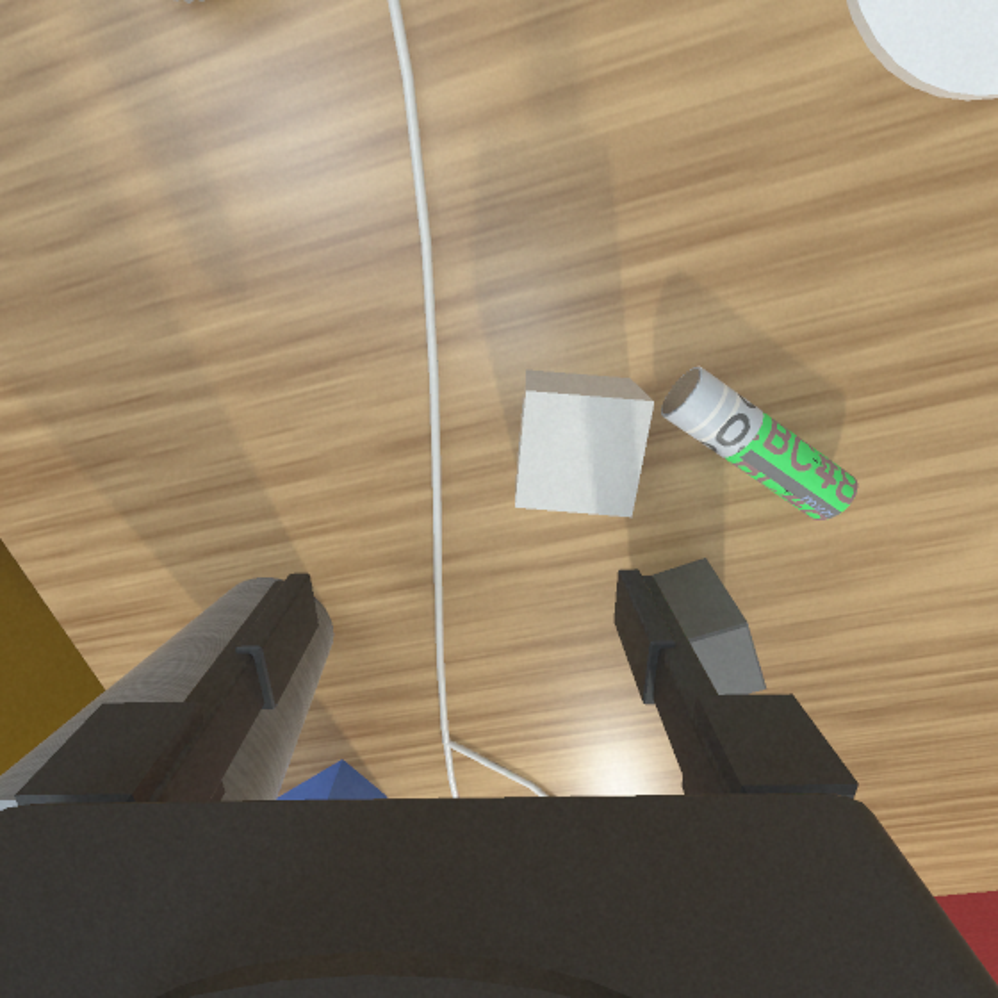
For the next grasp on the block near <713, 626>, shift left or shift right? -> Right.
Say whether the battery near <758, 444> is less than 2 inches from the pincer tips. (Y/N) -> N
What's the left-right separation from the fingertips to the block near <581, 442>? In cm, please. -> Roughly 3.3 centimeters to the right.
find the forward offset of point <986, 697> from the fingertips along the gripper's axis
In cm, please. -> Point <986, 697>: 3.7 centimeters.
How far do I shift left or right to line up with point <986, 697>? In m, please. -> 0.212 meters to the right to line up with point <986, 697>.
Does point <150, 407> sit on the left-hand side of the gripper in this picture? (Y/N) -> Y
